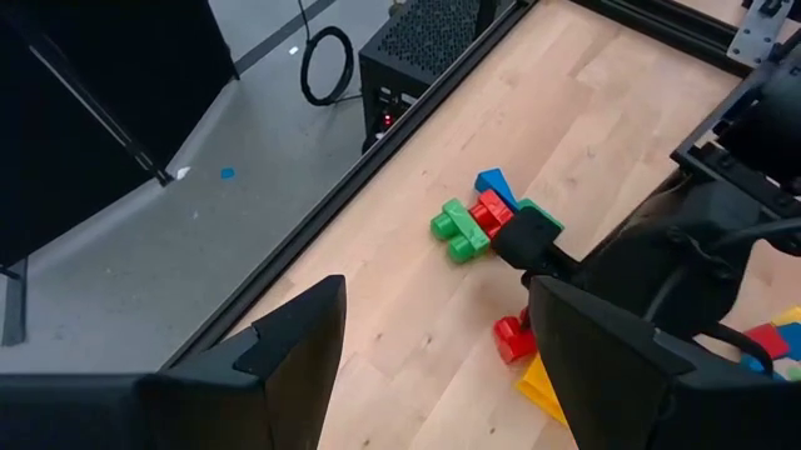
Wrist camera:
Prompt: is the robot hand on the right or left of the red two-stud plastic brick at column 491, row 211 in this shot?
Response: left

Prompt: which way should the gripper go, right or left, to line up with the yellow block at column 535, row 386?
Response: right

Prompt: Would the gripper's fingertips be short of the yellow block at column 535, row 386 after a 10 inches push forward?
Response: nope

